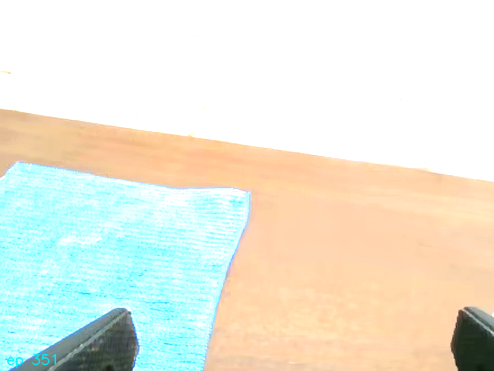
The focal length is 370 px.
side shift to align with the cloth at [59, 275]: left: 20 centimeters
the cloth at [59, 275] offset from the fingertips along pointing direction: 16 centimeters
